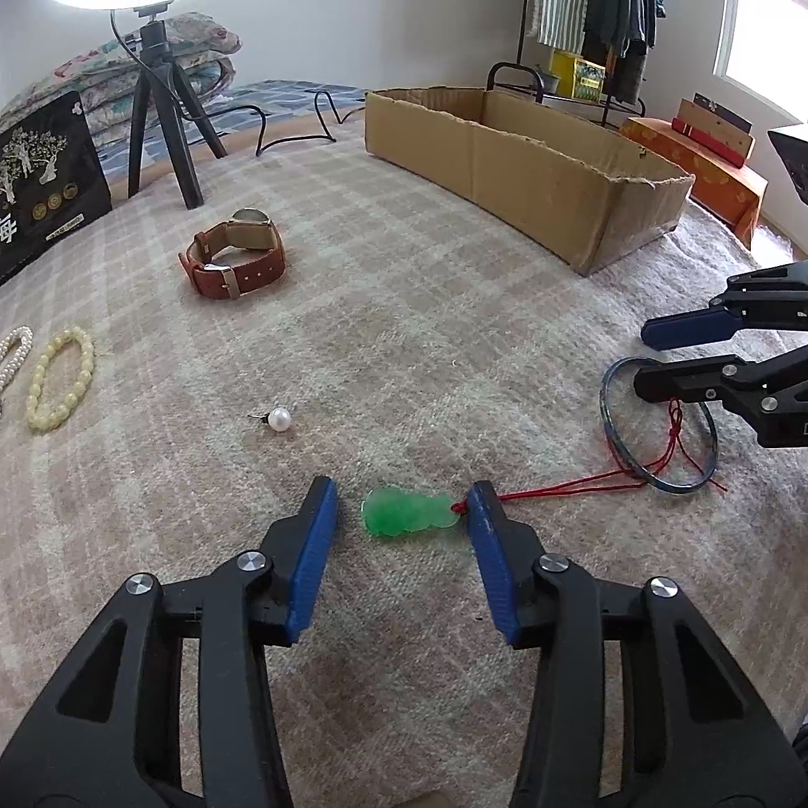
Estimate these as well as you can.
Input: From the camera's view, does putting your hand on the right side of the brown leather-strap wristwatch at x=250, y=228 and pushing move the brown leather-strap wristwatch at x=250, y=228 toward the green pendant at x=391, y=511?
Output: no
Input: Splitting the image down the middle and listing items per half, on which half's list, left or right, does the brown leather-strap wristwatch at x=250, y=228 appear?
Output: left
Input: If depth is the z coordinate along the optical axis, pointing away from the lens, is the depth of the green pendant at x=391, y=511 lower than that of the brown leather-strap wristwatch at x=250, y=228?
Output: yes
